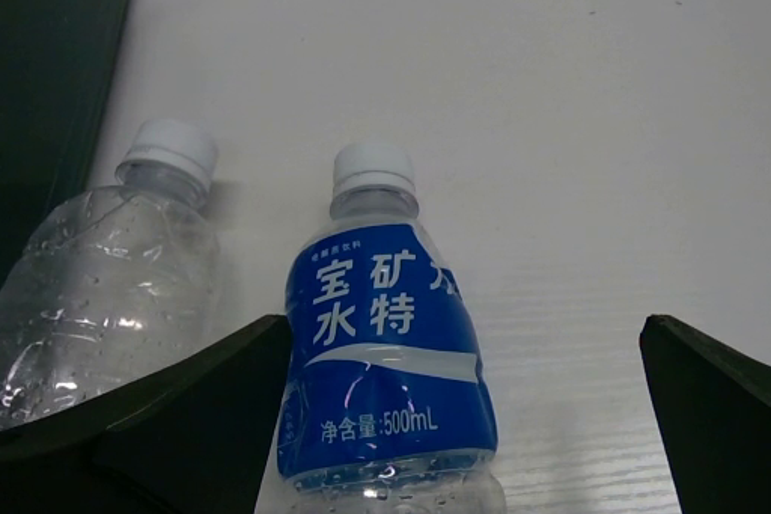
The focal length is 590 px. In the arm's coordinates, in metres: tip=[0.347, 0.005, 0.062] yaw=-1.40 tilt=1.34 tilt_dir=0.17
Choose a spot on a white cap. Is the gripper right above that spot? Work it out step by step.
White cap: at (366, 163)
Where the gripper would land: (468, 361)
Offset right in the image ≈ -0.035 m
Offset up in the image ≈ 0.073 m
Image right, in the arm's axes = (cos(yaw), sin(yaw)) = (cos(-1.40), sin(-1.40)) = (0.170, -0.985)
Image up, in the arm's axes = (-sin(yaw), cos(yaw)) = (0.985, 0.170)
Move = offset right * image right + offset up * image up = -0.035 * (0.170, -0.985) + 0.073 * (0.985, 0.170) = (0.066, 0.047) m
Goal = tip + move = (0.347, 0.005) + (0.066, 0.047) = (0.413, 0.052) m
Length of the move = sqrt(0.066^2 + 0.047^2) = 0.081 m
Lined up (within 0.02 m)? 0.081 >= 0.02, so no
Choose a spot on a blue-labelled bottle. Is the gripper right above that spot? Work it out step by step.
Blue-labelled bottle: at (386, 433)
Where the gripper would land: (468, 361)
Offset right in the image ≈ -0.021 m
Offset up in the image ≈ -0.022 m
Image right, in the arm's axes = (cos(yaw), sin(yaw)) = (cos(-1.40), sin(-1.40)) = (0.170, -0.985)
Image up, in the arm's axes = (-sin(yaw), cos(yaw)) = (0.985, 0.170)
Move = offset right * image right + offset up * image up = -0.021 * (0.170, -0.985) + (-0.022) * (0.985, 0.170) = (-0.025, 0.017) m
Goal = tip + move = (0.347, 0.005) + (-0.025, 0.017) = (0.322, 0.022) m
Length of the move = sqrt((-0.025)^2 + 0.017^2) = 0.030 m
Lined up (within 0.02 m)? 0.030 >= 0.02, so no
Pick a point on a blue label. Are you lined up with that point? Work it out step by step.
Blue label: at (386, 385)
Where the gripper would land: (468, 361)
Offset right in the image ≈ -0.021 m
Offset up in the image ≈ -0.010 m
Image right, in the arm's axes = (cos(yaw), sin(yaw)) = (cos(-1.40), sin(-1.40)) = (0.170, -0.985)
Image up, in the arm's axes = (-sin(yaw), cos(yaw)) = (0.985, 0.170)
Move = offset right * image right + offset up * image up = -0.021 * (0.170, -0.985) + (-0.010) * (0.985, 0.170) = (-0.013, 0.019) m
Goal = tip + move = (0.347, 0.005) + (-0.013, 0.019) = (0.334, 0.024) m
Length of the move = sqrt((-0.013)^2 + 0.019^2) = 0.023 m
Lined up (within 0.02 m)? 0.023 >= 0.02, so no
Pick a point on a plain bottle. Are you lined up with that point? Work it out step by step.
Plain bottle: at (106, 302)
Where the gripper would land: (468, 361)
Offset right in the image ≈ -0.110 m
Offset up in the image ≈ 0.019 m
Image right, in the arm's axes = (cos(yaw), sin(yaw)) = (cos(-1.40), sin(-1.40)) = (0.170, -0.985)
Image up, in the arm's axes = (-sin(yaw), cos(yaw)) = (0.985, 0.170)
Move = offset right * image right + offset up * image up = -0.110 * (0.170, -0.985) + 0.019 * (0.985, 0.170) = (0.000, 0.112) m
Goal = tip + move = (0.347, 0.005) + (0.000, 0.112) = (0.347, 0.117) m
Length of the move = sqrt(0.000^2 + 0.112^2) = 0.112 m
Lined up (within 0.02 m)? 0.112 >= 0.02, so no
